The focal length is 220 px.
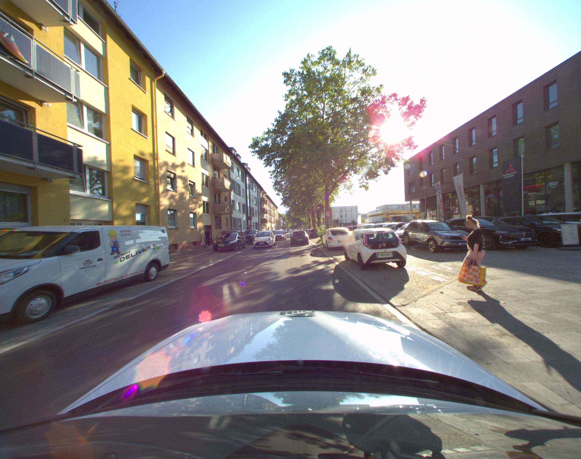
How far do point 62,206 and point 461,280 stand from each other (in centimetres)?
1359

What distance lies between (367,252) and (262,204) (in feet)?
174

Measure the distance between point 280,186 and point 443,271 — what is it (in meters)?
26.5

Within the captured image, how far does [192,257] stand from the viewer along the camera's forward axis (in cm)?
1464

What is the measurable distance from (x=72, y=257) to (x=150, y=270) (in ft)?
8.94

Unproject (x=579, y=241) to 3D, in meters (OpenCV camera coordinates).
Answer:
(13.16, 0.62, 10.05)

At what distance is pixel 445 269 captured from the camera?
7.20 meters

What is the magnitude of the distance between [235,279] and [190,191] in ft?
56.1

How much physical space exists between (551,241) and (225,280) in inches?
608

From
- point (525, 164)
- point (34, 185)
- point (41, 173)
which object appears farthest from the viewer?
point (525, 164)

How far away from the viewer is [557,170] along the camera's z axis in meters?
20.3

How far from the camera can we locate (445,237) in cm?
1039

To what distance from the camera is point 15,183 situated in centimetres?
714

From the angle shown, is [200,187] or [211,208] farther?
[211,208]

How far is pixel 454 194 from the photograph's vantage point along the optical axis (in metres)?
29.2

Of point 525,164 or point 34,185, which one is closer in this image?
point 34,185

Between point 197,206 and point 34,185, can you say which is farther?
point 197,206

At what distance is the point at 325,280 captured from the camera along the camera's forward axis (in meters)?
6.69

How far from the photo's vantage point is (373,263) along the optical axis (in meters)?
8.01

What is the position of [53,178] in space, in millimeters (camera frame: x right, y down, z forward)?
(-8602, -1740, 7745)

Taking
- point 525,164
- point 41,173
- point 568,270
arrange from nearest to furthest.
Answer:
point 568,270
point 41,173
point 525,164

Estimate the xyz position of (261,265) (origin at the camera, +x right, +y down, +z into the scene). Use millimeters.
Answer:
(-1495, 1670, 9752)

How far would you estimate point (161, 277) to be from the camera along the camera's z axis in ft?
27.0
